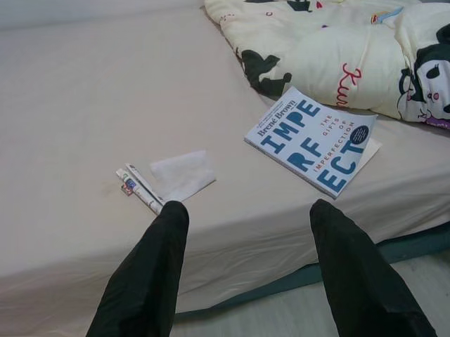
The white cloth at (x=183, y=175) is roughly 92 mm across.
